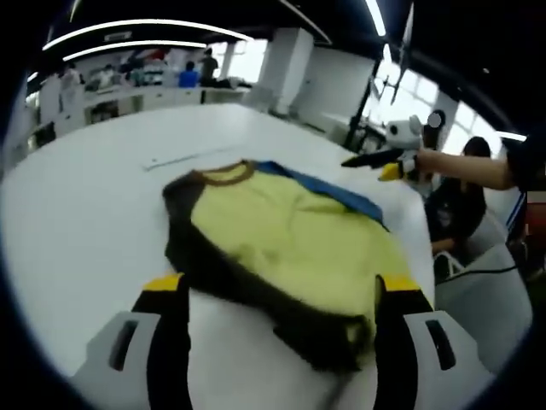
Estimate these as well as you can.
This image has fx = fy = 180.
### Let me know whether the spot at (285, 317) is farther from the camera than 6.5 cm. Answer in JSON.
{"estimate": true}

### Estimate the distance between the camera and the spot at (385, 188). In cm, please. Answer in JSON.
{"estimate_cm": 51.0}

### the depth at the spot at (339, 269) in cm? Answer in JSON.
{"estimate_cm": 21.6}

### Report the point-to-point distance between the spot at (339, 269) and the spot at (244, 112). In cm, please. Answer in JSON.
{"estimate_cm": 91.6}

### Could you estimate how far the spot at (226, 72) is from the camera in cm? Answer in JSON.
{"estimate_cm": 450.3}

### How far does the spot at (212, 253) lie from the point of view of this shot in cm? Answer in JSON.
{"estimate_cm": 15.2}

